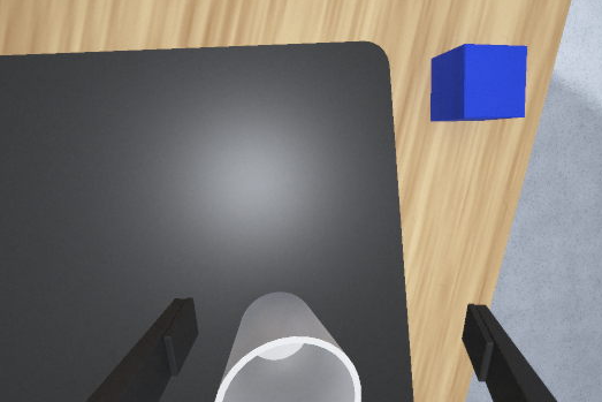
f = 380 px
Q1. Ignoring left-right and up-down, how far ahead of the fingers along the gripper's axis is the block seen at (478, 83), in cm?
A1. 10.5 centimetres

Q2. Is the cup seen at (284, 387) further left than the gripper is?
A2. Yep

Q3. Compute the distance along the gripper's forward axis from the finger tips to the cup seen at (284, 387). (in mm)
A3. 47 millimetres

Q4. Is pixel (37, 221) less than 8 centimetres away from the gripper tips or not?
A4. Nope

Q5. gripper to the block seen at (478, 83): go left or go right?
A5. Right

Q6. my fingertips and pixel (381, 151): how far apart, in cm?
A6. 13.0 centimetres

